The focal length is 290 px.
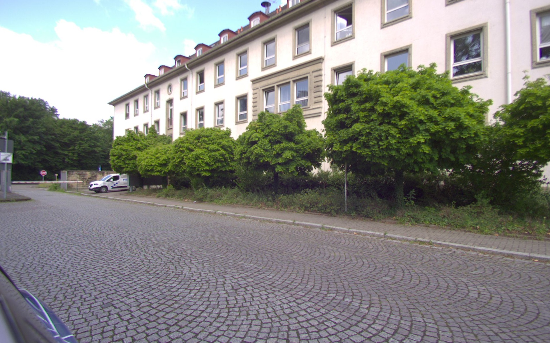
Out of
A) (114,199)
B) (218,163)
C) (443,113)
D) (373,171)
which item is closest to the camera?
(443,113)

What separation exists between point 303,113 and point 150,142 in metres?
17.1

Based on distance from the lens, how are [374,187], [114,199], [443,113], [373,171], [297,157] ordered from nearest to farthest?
[443,113] < [373,171] < [297,157] < [374,187] < [114,199]

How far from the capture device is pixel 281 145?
40.7ft

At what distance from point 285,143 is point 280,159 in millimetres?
740

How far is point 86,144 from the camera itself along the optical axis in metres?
77.1

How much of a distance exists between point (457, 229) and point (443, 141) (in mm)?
2596

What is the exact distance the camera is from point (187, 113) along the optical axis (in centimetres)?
2804

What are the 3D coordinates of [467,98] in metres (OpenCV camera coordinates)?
(5.41, -1.93, 7.83)

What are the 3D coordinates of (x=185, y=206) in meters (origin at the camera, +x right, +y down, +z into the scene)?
(-4.64, 1.94, 15.62)

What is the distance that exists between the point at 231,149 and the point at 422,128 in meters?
11.5

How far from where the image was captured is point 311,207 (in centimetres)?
1156

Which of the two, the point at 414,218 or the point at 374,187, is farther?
the point at 374,187

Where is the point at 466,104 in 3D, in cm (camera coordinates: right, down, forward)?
(581, -190, 848)

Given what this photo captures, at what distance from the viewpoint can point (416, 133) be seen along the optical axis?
25.9ft

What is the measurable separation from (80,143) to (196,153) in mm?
73604

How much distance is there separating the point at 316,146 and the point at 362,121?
133 inches

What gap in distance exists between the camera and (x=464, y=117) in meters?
7.44

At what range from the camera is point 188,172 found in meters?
16.9

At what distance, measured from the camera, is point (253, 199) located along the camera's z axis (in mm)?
14299

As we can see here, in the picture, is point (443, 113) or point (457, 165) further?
point (457, 165)

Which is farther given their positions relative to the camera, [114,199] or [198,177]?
[114,199]

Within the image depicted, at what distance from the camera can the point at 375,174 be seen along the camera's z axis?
38.1 feet
